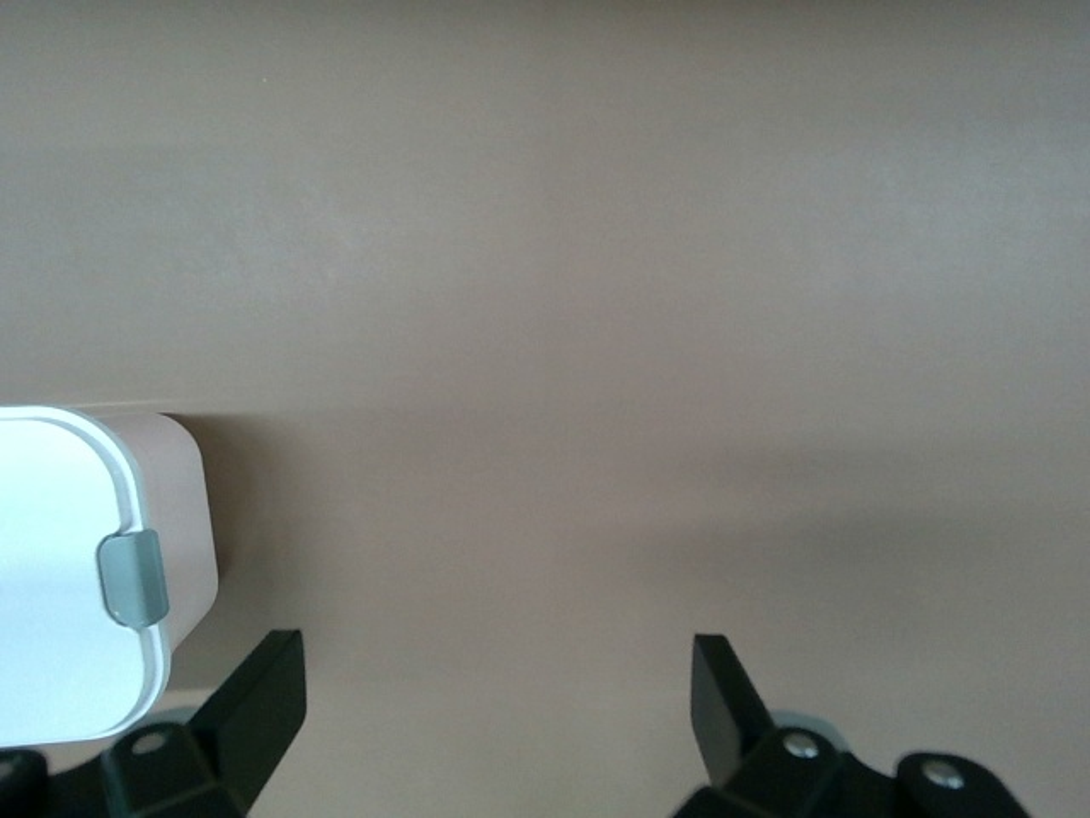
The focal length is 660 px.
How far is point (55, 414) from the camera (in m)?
0.430
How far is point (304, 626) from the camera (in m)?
0.606
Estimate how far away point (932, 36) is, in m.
0.538
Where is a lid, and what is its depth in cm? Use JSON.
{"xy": [86, 648], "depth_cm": 44.1}
